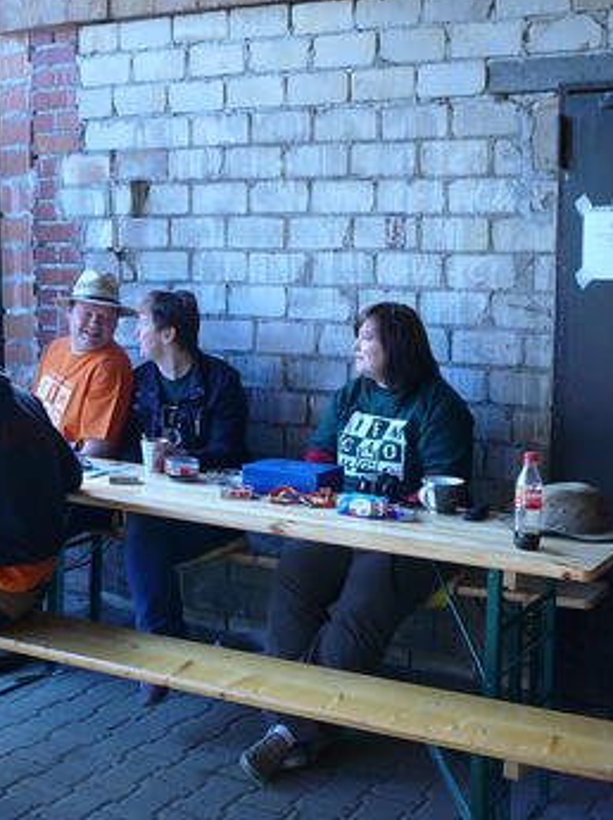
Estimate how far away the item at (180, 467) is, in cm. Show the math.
Edges: (164, 467), (200, 467)
Real size ≈ 12.2 cm
Size in the image = 200 − 164 = 36 px
Focal length ≈ 1150 px
Depth = focal length × real size ÷ size in the image = 1150 × 12.2 ÷ 36 = 389.7 cm
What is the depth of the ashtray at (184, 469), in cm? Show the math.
Edges: (164, 468), (200, 468)
Real size ≈ 12.2 cm
Size in the image = 200 − 164 = 36 px
Depth = focal length × real size ÷ size in the image = 1150 × 12.2 ÷ 36 = 389.7 cm
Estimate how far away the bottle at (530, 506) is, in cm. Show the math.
Edges: (531, 450), (526, 550)
Real size ≈ 25.4 cm
Size in the image = √((531 − 526)² + (550 − 450)²) = 100 px
Depth = focal length × real size ÷ size in the image = 1150 × 25.4 ÷ 100 = 292.1 cm
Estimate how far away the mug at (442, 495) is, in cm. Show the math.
Edges: (418, 495), (466, 495)
Real size ≈ 14.1 cm
Size in the image = 466 − 418 = 48 px
Depth = focal length × real size ÷ size in the image = 1150 × 14.1 ÷ 48 = 337.8 cm
